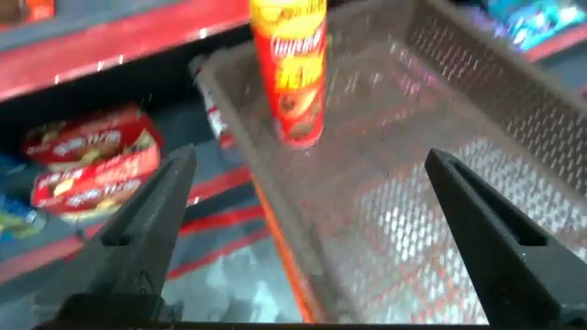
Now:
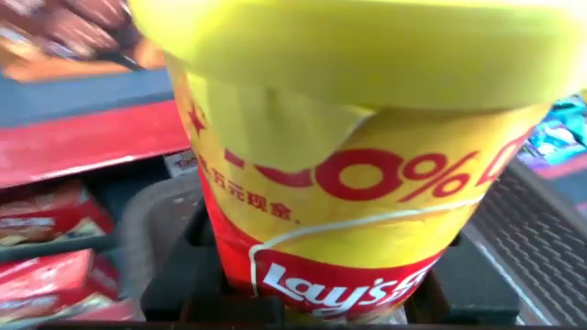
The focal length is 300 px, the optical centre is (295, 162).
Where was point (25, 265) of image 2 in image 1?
[113, 161]
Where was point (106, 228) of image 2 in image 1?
[159, 142]
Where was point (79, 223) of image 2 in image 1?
[139, 135]
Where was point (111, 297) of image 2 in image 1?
hidden
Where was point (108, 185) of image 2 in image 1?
[151, 110]
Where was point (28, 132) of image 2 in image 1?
[140, 16]
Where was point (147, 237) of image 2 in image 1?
[218, 85]
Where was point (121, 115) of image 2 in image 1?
[192, 0]
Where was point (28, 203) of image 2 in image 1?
[102, 121]
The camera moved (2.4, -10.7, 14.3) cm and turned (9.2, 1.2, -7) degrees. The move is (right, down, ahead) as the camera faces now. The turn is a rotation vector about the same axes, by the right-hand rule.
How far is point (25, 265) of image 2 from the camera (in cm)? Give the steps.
Same point in image 1: (113, 161)
Lens distortion: too large to triangulate
Depth ≈ 43.7 cm
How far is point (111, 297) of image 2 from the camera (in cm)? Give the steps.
Same point in image 1: hidden, so can't triangulate
Depth ≈ 50.0 cm
